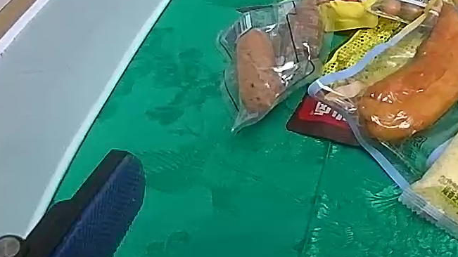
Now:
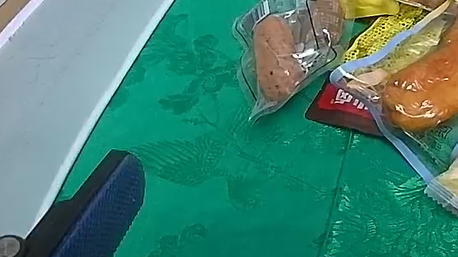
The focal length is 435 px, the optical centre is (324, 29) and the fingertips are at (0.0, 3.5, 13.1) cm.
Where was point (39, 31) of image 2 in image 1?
[31, 44]
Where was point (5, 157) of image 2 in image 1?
out of view
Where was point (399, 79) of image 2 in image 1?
[375, 91]
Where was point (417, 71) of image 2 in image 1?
[393, 83]
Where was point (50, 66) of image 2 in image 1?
[41, 80]
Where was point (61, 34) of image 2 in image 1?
[52, 50]
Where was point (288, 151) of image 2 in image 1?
[268, 161]
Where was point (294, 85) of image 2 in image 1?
[274, 97]
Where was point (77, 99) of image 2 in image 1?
[67, 111]
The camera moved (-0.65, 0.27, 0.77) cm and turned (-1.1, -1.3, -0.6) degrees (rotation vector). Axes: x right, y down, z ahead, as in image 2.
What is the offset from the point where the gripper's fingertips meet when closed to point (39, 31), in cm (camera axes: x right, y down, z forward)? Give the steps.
Match in image 1: (31, 44)
Lens distortion: too large to triangulate
Estimated depth: about 22.0 cm
Right of the camera: about -17.1 cm
Down from the camera: about 0.1 cm
Offset = (right, down, depth) - fingertips = (-17.1, 0.1, 22.0) - (0.0, 3.5, 13.1) = (-17.1, -3.4, 8.9) cm
Between the fingers? no
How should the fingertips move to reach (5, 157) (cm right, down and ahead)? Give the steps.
Match in image 1: out of view, so can't triangulate
Estimated depth: about 18.4 cm
Right of the camera: about -17.6 cm
Down from the camera: about 7.1 cm
Offset = (right, down, depth) - fingertips = (-17.6, 7.1, 18.4) - (0.0, 3.5, 13.1) = (-17.6, 3.6, 5.3) cm
Between the fingers? no
